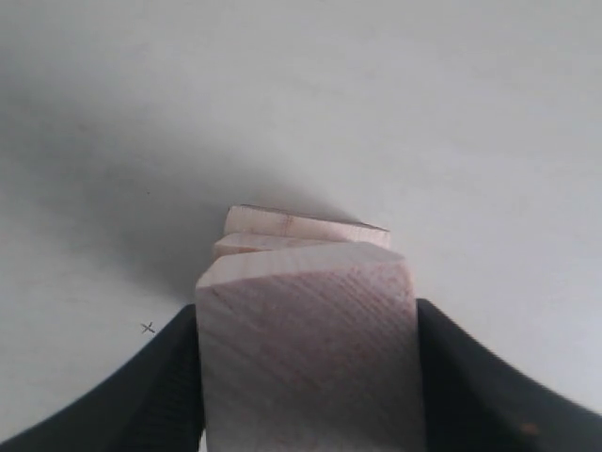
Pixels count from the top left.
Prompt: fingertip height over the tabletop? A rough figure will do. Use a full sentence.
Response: The fingertips are 17 cm off the tabletop.

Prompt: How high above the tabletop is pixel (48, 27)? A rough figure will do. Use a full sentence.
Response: Measured up from the tabletop, pixel (48, 27) is at 0 cm.

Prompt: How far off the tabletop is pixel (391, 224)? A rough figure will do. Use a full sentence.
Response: Relative to the tabletop, the height of pixel (391, 224) is 0 cm.

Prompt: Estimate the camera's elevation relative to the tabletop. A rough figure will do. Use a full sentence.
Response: The camera is 29 cm above the tabletop.

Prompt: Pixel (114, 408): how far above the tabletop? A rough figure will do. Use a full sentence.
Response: Relative to the tabletop, the height of pixel (114, 408) is 22 cm.

